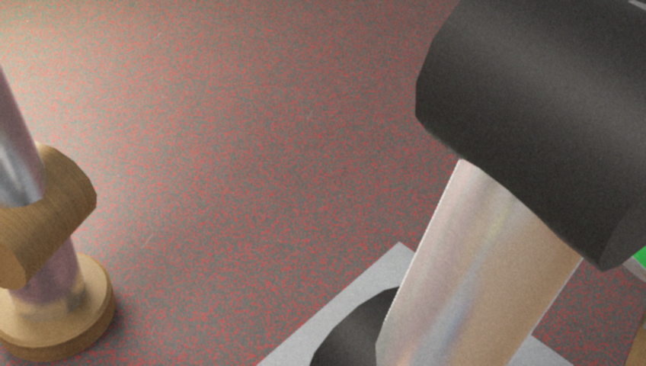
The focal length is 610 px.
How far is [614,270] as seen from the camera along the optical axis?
0.748 meters

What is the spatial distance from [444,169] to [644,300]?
0.974 feet

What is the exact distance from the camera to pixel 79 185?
537mm

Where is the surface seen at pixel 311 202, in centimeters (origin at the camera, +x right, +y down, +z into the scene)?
(-1.5, 2.5, 78.8)

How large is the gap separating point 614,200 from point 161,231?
1.953ft

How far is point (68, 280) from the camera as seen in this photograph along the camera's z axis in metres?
0.577

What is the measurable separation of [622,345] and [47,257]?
1.963ft

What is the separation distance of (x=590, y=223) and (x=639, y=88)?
0.175ft

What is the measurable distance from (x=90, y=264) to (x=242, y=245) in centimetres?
17.2

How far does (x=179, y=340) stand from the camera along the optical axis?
0.629 metres

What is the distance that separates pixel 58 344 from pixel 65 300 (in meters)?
0.042

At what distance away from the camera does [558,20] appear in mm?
244

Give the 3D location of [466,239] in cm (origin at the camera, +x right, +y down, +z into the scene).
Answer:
(7.0, 2.7, 29.5)

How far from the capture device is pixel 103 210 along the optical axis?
74.9 centimetres

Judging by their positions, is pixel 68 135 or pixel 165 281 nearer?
pixel 165 281

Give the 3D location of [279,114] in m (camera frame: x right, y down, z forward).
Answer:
(-0.065, -0.103, 0.915)

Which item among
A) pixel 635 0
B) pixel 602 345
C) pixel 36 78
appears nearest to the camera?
pixel 635 0

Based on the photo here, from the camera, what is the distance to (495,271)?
291 mm

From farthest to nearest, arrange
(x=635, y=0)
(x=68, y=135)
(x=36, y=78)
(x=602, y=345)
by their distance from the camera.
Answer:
(x=36, y=78) → (x=68, y=135) → (x=602, y=345) → (x=635, y=0)

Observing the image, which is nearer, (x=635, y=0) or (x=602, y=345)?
(x=635, y=0)

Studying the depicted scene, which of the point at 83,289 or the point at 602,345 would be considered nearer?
the point at 83,289

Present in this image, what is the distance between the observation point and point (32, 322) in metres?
0.591

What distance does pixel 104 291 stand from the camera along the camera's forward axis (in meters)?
0.623
